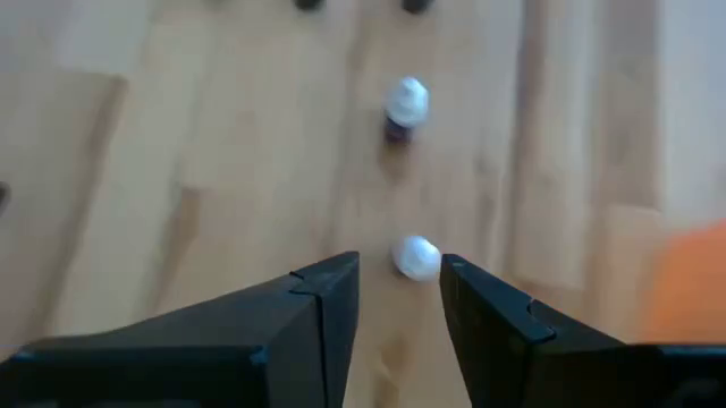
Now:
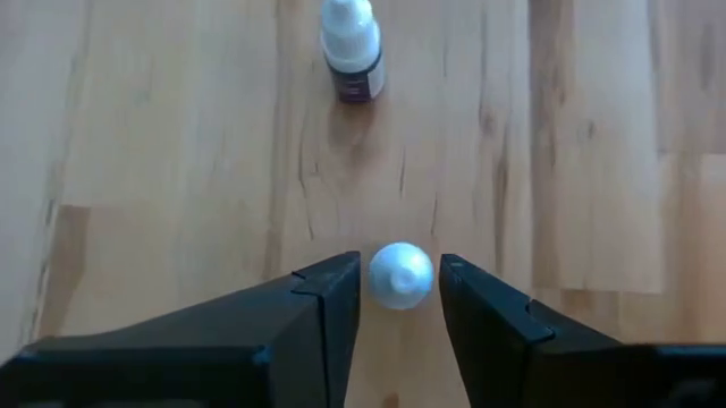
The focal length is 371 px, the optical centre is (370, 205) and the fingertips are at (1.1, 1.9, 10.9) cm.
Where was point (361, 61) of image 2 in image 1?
[412, 122]
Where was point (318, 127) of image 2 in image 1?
[369, 155]
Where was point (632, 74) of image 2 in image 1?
[572, 148]
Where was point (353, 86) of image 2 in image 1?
[399, 132]
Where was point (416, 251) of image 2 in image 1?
[427, 242]
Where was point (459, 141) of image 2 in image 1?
[462, 175]
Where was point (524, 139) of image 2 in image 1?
[501, 180]
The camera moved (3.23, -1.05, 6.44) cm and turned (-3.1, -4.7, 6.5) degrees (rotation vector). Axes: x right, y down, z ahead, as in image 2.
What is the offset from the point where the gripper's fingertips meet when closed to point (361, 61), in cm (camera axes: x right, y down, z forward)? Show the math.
Same point in image 1: (412, 122)
Lens distortion: small
With the camera's turn undone = (412, 122) rotated by (3.1, 4.7, -6.5) degrees = (433, 93)
Disparity in x = 433 − 361 = 72 px
Pixels from centre = 433 − 370 = 63 px
Depth = (focal length × move right − pixels from centre × move ahead) ÷ disparity = (371 × 3.23 − 63 × 6.44) ÷ 72 = (1198.33 − 405.72) ÷ 72 = 792.61 ÷ 72 = 11.0 cm
Right of the camera = (x − centre x) × depth ÷ focal length = (361 − 370) × 11.0 ÷ 371 = -0.3 cm
Down from the camera = (y − centre y) × depth ÷ focal length = (61 − 205) × 11.0 ÷ 371 = -4.3 cm
Offset = (right, down, depth) − fingertips = (-0.3, -4.3, 11.0) − (1.1, 1.9, 10.9) = (-1.4, -6.2, 0.1) cm
Between the fingers? no
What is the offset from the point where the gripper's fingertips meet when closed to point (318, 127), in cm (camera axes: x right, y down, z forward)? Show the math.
Same point in image 1: (369, 155)
Lens distortion: small
With the camera's turn undone = (369, 155) rotated by (3.1, 4.7, -6.5) degrees = (393, 133)
Disparity in x = 393 − 318 = 75 px
Pixels from centre = 393 − 370 = 23 px
Depth = (focal length × move right − pixels from centre × move ahead) ÷ disparity = (371 × 3.23 − 23 × 6.44) ÷ 75 = (1198.33 − 148.12) ÷ 75 = 1050.21 ÷ 75 = 14.0 cm
Right of the camera = (x − centre x) × depth ÷ focal length = (318 − 370) × 14.0 ÷ 371 = -2.0 cm
Down from the camera = (y − centre y) × depth ÷ focal length = (127 − 205) × 14.0 ÷ 371 = -2.9 cm
Offset = (right, down, depth) − fingertips = (-2.0, -2.9, 14.0) − (1.1, 1.9, 10.9) = (-3.1, -4.8, 3.1) cm
Between the fingers? no
